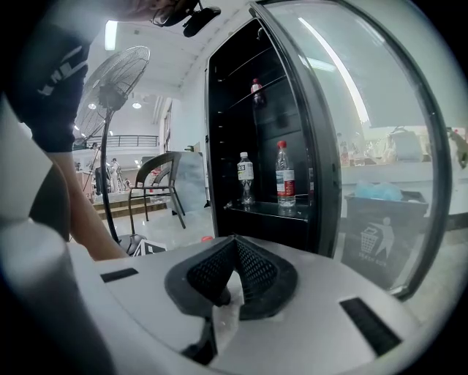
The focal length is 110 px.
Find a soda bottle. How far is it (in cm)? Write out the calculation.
Position in the image: (285, 171)
Edge pixels: (276, 174), (294, 173)
Apparent size = √((294 − 276)² + (174 − 173)²) = 18 px
Actual size ≈ 6.1 cm
Distance from the camera = focal length × actual size ÷ apparent size = 110 × 6.1 ÷ 18 = 37.3 cm
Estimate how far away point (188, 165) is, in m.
1.444
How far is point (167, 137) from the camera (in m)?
5.290
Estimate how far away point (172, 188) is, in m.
0.979
